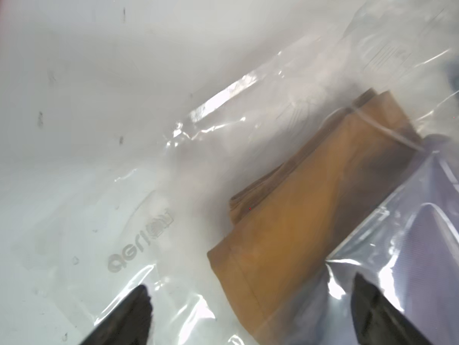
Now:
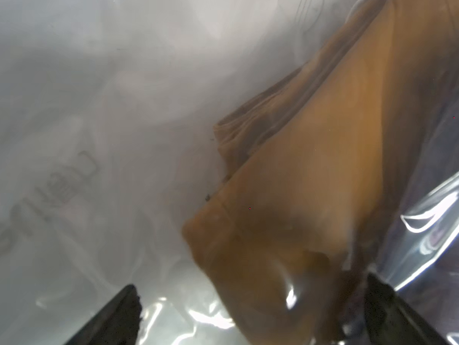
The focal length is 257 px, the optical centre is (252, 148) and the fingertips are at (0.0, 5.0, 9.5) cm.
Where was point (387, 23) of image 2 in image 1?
[341, 134]
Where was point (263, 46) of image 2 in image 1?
[265, 149]
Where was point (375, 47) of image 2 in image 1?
[327, 151]
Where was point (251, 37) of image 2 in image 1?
[258, 144]
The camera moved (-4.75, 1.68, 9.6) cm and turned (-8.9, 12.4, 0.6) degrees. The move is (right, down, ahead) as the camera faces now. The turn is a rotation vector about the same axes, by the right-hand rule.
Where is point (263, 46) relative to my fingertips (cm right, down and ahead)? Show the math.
In image 1: (265, 149)
Lens distortion: small, but non-square pixels can throw off triangulation
Estimated depth ≈ 14.7 cm
Right of the camera ≈ 0.6 cm
Down from the camera ≈ -5.4 cm
From the fingertips = (right, down, depth) - fingertips = (0.6, -5.4, 14.7) - (0.0, 5.0, 9.5) = (0.6, -10.4, 5.2) cm
Would the fingertips close on that exact spot? no
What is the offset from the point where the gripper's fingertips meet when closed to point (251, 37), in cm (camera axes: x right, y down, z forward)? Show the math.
In image 1: (258, 144)
Lens distortion: small, but non-square pixels can throw off triangulation
Estimated depth ≈ 14.4 cm
Right of the camera ≈ 0.0 cm
Down from the camera ≈ -5.8 cm
From the fingertips = (right, down, depth) - fingertips = (0.0, -5.8, 14.4) - (0.0, 5.0, 9.5) = (0.0, -10.8, 4.9) cm
Would the fingertips close on that exact spot? no
